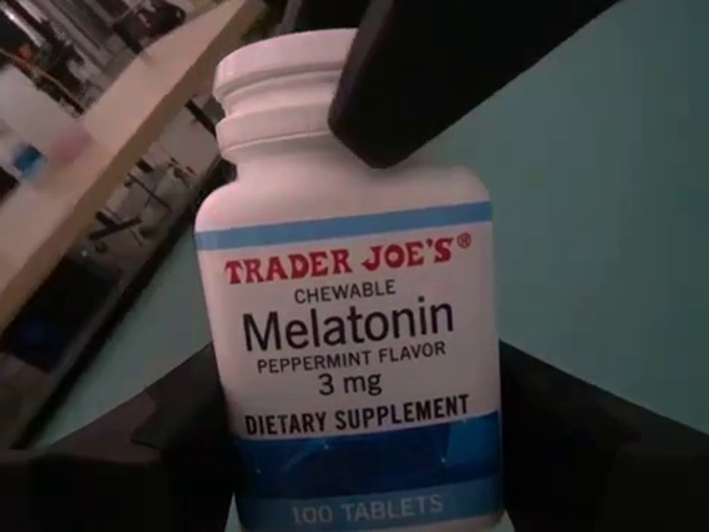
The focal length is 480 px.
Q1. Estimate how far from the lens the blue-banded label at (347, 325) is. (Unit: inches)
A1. The camera is 2.8 inches from the blue-banded label at (347, 325).

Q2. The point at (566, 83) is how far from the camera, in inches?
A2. 12.5 inches or so.

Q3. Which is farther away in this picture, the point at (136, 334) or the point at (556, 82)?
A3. The point at (136, 334), by depth.

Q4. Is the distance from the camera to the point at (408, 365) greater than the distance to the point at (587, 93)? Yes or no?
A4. no

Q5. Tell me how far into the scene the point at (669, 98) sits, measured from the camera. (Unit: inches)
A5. Somewhere near 10.5 inches.

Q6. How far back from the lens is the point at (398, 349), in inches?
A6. The camera is 2.8 inches from the point at (398, 349).

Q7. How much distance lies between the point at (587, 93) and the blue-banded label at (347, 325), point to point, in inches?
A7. Close to 11.5 inches.

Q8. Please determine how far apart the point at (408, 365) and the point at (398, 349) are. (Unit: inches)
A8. About 0.1 inches apart.

